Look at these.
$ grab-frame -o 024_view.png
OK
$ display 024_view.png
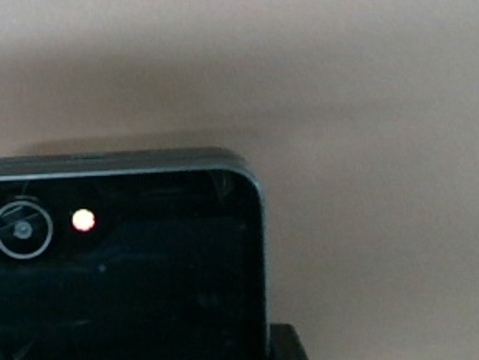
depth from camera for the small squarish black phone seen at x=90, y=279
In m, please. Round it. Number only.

0.14

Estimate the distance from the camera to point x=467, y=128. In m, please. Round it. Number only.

0.20

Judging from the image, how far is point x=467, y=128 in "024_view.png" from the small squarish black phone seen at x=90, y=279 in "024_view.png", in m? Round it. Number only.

0.13

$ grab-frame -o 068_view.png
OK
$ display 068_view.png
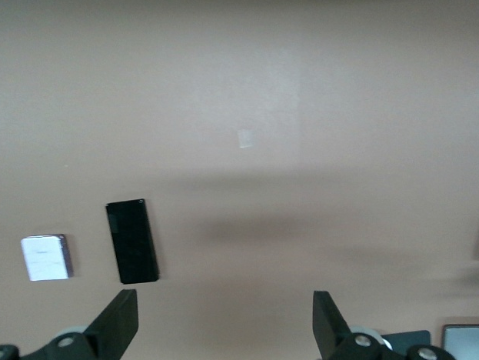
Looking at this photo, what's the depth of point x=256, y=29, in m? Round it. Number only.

0.49

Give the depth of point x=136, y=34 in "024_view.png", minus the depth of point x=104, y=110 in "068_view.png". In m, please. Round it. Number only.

-0.35

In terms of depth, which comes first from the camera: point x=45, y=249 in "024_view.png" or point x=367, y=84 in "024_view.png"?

point x=45, y=249 in "024_view.png"

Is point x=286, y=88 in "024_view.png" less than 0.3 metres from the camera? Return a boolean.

True

